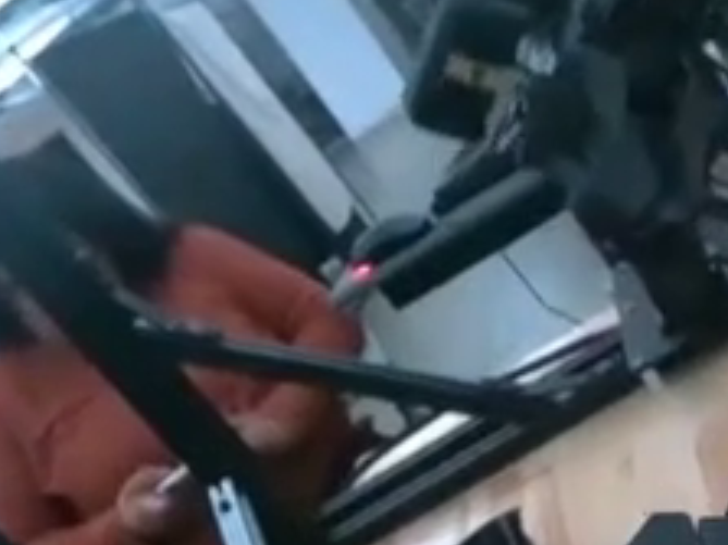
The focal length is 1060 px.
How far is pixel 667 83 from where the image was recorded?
502mm

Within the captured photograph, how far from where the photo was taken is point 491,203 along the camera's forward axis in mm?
1243

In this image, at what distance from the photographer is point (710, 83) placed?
50.6 cm

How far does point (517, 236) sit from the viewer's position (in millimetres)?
1249

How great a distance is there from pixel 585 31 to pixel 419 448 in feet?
1.46

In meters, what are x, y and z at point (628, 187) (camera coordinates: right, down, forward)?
(0.130, -0.042, 0.509)

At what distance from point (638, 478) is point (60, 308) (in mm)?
401

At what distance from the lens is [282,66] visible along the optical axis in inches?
187.13

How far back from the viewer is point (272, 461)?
0.82 m

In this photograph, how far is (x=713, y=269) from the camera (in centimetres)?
70.6

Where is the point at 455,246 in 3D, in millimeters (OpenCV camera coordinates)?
(112, -31, 1265)

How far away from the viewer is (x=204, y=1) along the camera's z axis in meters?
4.69

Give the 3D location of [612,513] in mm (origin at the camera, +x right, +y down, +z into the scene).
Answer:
(149, 145, 612)

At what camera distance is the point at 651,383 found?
28.09 inches
